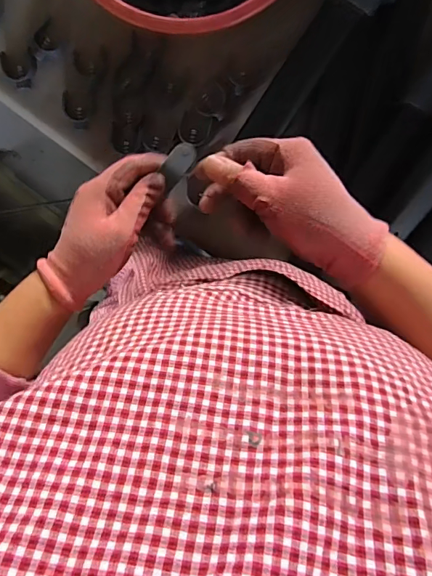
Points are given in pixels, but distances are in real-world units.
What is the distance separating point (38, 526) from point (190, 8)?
51.9 cm

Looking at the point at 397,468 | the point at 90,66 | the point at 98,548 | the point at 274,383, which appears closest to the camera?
the point at 98,548

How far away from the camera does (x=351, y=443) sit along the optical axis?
19.8cm

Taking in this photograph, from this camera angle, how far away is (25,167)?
1270mm

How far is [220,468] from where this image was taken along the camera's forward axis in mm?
193

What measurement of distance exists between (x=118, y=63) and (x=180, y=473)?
1.615ft

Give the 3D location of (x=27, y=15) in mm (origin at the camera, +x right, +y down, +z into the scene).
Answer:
(-242, -349, 495)

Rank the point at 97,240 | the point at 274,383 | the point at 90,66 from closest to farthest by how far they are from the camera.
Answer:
the point at 274,383, the point at 97,240, the point at 90,66

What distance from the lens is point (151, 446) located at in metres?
0.194

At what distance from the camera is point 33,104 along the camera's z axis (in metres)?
0.516

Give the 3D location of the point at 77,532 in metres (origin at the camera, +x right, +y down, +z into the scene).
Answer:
(-0.054, 0.090, 0.174)

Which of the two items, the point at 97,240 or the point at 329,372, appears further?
the point at 97,240

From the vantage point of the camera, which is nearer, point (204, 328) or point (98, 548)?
point (98, 548)

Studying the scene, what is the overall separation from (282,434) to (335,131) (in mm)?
430

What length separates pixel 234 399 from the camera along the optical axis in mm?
211

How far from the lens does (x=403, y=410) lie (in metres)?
0.214

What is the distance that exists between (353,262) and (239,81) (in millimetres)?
327

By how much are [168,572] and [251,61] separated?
0.520 meters

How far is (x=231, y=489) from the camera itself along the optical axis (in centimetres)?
18.7

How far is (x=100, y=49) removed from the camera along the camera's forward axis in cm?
50.3

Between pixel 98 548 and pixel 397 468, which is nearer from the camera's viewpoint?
pixel 98 548

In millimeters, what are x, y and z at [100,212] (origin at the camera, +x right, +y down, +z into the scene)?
(-94, -62, 336)

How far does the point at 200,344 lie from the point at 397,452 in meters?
0.095
